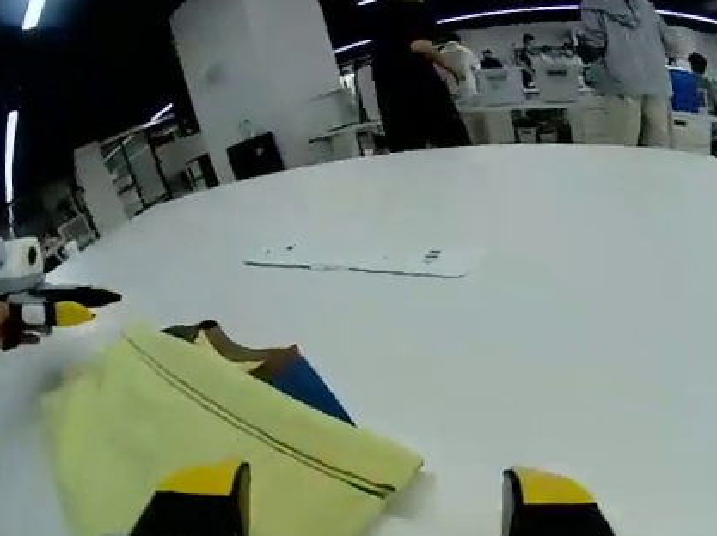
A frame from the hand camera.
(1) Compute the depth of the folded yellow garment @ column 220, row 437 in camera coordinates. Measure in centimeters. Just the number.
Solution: 19
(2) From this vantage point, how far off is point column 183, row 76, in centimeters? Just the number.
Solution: 273
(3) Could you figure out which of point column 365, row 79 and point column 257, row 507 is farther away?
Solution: point column 365, row 79
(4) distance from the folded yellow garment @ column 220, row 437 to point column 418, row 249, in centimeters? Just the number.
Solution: 26
